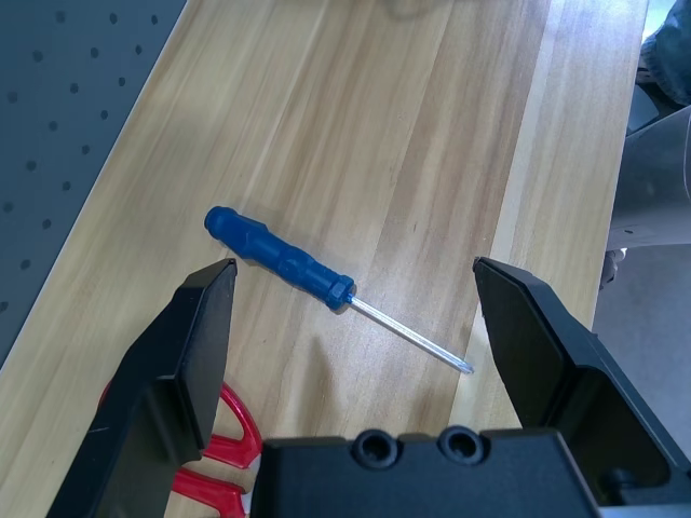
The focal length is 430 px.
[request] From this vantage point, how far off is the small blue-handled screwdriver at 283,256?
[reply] 22 centimeters.
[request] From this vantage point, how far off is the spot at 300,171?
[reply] 25 centimeters.
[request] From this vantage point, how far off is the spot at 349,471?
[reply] 6 centimeters.
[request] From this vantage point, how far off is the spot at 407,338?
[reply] 22 centimeters.
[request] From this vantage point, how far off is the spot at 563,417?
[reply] 9 centimeters.
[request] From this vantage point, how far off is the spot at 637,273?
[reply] 78 centimeters.
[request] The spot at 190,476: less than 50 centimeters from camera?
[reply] Yes.
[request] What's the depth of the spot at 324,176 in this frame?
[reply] 24 centimeters.
